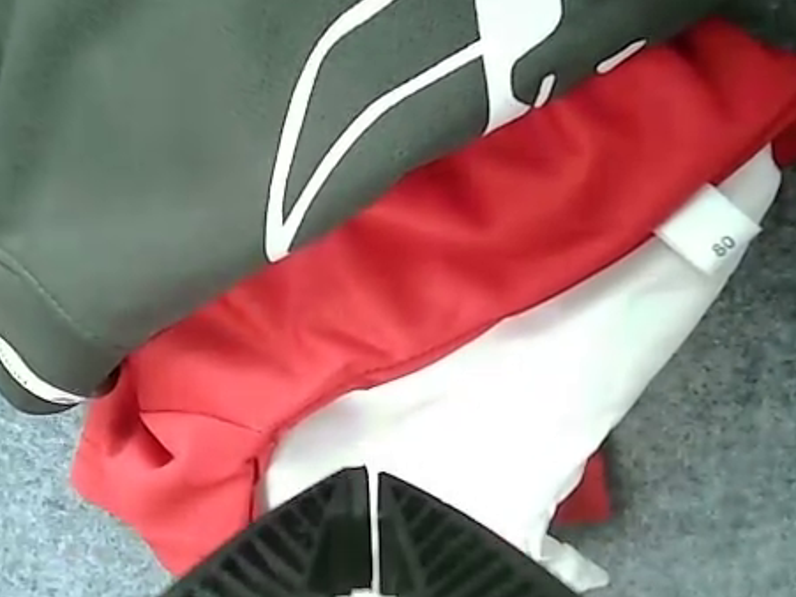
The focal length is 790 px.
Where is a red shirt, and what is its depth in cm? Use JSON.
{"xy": [472, 265], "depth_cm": 17.8}
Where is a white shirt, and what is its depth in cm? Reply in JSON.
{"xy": [491, 407], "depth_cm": 19.0}
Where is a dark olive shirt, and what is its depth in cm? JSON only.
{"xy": [209, 124], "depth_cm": 16.6}
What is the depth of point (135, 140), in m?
0.17
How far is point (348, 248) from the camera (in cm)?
17.7
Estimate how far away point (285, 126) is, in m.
0.16
